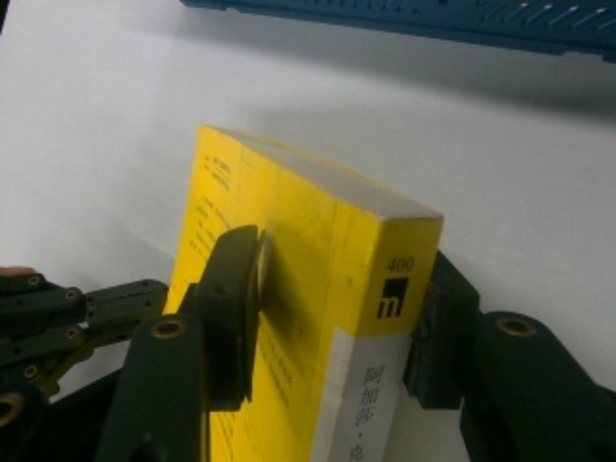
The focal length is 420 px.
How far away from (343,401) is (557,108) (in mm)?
121

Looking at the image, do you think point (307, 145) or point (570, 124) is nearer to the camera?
point (570, 124)

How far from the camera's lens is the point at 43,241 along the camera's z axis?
0.30 meters

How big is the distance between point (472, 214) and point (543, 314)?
4.0 cm

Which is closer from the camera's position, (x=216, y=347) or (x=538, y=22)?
(x=216, y=347)

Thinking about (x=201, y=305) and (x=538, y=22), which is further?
(x=538, y=22)

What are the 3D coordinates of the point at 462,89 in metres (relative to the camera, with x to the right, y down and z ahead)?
(0.057, -0.052, 0.158)

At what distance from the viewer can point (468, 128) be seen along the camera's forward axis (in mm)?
156

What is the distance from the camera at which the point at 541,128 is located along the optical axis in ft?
0.47

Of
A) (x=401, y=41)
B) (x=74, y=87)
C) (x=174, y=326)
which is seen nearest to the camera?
(x=174, y=326)

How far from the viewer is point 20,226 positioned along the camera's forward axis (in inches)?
12.70

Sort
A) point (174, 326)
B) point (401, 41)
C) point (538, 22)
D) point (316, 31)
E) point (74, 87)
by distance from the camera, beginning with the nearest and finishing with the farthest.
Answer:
point (174, 326)
point (538, 22)
point (401, 41)
point (316, 31)
point (74, 87)

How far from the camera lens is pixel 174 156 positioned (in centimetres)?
23.6

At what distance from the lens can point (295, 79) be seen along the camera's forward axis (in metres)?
0.20

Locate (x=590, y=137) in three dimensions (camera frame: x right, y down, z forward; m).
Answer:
(0.088, -0.029, 0.137)

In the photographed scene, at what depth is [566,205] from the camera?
13.8 centimetres

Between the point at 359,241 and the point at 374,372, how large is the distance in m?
0.03

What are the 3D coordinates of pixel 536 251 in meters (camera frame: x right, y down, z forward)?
(0.075, 0.007, 0.142)

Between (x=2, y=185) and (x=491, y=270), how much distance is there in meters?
0.39

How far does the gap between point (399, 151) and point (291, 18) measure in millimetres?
90

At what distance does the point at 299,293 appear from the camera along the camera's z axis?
9.1 cm

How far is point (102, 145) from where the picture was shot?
273mm

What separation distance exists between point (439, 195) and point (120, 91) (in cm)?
22.0
